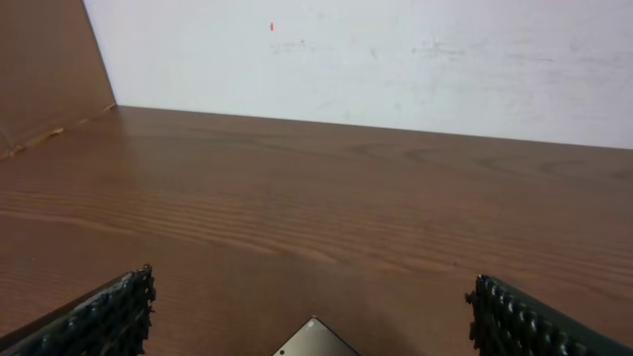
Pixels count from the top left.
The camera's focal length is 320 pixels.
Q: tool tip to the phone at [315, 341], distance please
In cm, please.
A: That's about 17.2 centimeters.
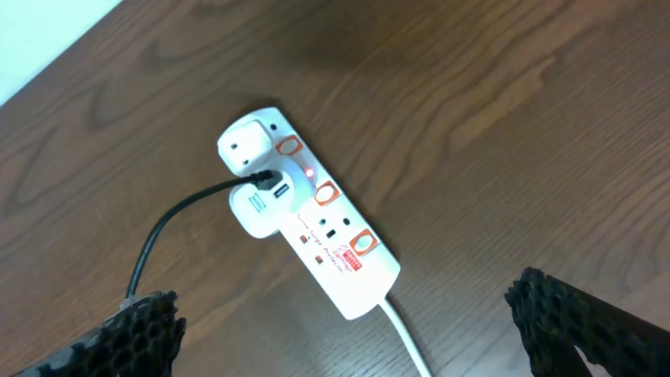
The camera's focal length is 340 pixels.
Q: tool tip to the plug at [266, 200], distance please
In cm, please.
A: That's about 18.9 centimeters.
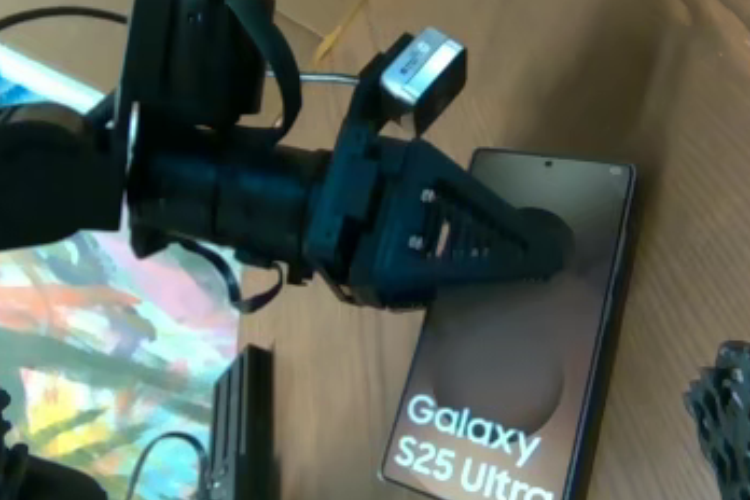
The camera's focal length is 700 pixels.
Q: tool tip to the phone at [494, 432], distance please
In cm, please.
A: That's about 22.5 centimeters.
